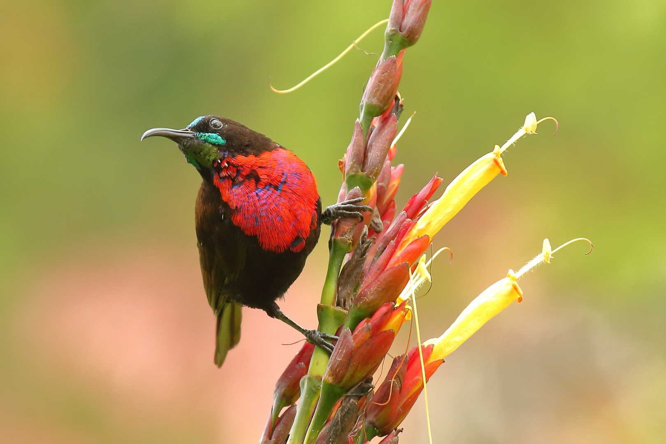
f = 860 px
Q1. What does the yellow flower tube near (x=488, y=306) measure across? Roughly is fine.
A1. 9 millimeters

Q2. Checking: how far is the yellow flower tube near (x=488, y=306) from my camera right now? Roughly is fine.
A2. 325 millimeters

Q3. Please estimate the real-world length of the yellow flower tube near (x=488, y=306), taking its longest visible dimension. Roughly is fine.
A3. 77 millimeters

